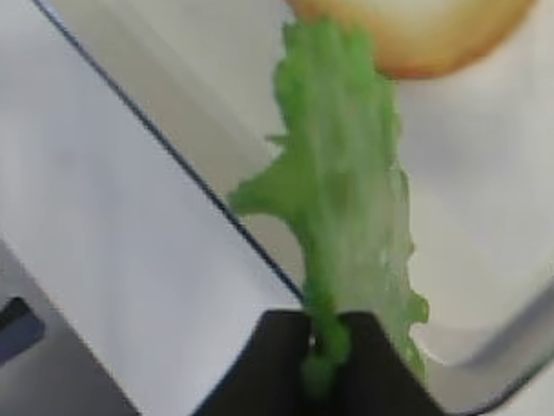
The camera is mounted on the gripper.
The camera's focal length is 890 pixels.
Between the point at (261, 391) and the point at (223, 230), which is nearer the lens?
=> the point at (261, 391)
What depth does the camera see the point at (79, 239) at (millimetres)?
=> 358 millimeters
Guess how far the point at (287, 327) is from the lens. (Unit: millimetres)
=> 112 millimeters
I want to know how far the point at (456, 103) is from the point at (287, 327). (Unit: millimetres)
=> 187 millimeters
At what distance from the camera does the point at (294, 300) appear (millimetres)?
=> 319 millimeters
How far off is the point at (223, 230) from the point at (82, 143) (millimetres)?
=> 70 millimeters
